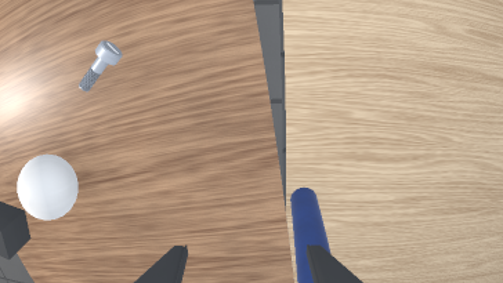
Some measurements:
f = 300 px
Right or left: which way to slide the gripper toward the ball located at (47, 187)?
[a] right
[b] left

[b]

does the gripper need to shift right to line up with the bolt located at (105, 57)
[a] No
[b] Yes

[a]

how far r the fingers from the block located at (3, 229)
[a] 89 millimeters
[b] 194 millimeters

[b]

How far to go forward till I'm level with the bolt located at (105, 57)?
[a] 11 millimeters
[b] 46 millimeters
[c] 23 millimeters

[b]

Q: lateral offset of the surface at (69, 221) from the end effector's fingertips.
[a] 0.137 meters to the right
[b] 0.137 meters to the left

[b]

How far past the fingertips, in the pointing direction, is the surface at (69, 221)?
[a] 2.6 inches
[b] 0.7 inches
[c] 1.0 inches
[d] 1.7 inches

[a]

